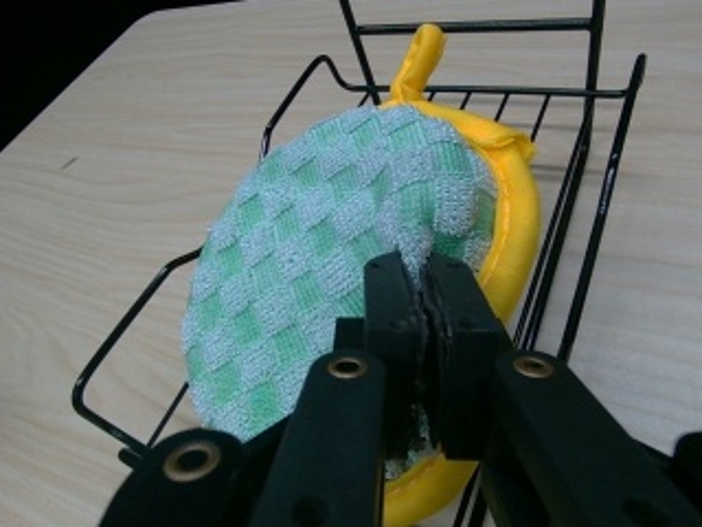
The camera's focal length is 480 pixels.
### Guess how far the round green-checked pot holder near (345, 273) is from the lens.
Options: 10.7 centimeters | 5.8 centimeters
10.7 centimeters

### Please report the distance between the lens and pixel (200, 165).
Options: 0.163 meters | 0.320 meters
0.320 meters

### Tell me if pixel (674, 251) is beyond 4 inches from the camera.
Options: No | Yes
Yes

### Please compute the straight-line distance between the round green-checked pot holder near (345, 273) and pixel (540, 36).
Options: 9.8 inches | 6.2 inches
9.8 inches

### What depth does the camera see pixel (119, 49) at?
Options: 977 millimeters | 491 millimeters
491 millimeters

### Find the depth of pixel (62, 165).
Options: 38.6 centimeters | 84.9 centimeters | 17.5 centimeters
38.6 centimeters

